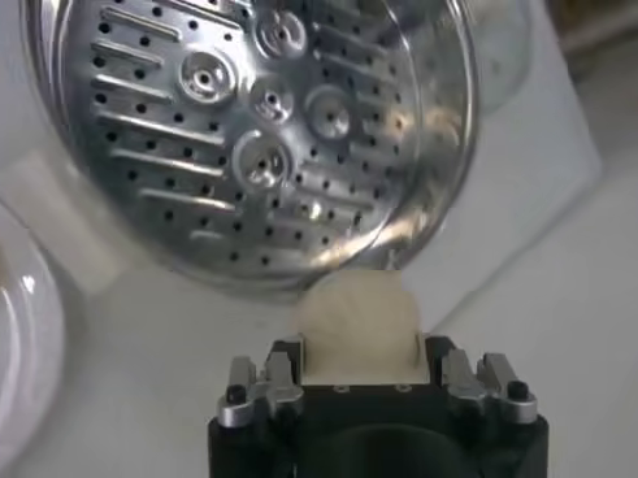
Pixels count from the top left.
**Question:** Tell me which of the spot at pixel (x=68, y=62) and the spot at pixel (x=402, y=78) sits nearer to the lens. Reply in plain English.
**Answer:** The spot at pixel (x=68, y=62), it seems.

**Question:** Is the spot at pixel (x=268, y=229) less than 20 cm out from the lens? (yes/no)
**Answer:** No

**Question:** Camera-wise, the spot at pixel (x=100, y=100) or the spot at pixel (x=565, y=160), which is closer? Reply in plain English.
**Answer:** That's the spot at pixel (x=100, y=100).

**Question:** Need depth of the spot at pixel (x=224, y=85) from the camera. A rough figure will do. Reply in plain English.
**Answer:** The depth is 33 cm.

